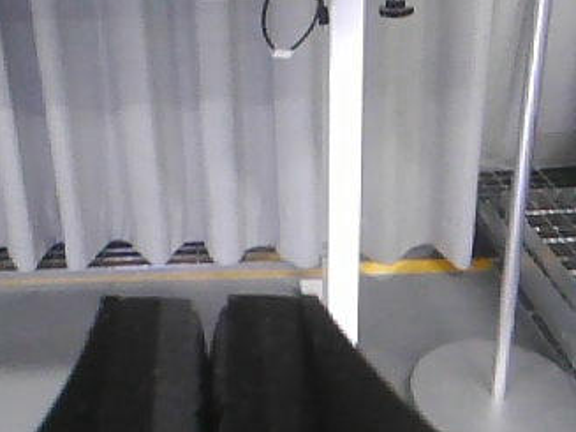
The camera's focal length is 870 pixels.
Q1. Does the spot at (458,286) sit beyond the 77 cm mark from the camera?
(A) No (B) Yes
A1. B

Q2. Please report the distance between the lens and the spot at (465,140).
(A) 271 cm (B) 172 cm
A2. B

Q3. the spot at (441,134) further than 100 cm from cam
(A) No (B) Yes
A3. B

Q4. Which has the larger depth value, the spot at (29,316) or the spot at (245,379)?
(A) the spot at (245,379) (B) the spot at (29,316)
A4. B

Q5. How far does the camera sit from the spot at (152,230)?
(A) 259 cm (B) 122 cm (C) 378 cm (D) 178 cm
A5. D

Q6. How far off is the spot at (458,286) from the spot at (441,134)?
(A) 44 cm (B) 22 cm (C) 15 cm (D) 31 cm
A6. D

